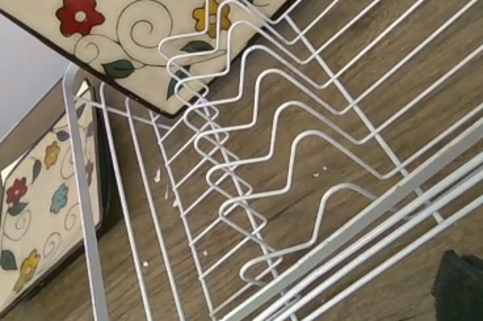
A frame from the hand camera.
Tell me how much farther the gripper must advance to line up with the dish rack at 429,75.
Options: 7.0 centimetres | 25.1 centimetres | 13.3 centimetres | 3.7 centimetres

25.1 centimetres

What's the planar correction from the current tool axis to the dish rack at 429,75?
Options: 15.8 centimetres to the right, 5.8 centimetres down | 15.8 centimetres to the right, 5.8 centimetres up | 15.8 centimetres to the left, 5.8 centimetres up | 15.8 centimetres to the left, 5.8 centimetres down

15.8 centimetres to the right, 5.8 centimetres down

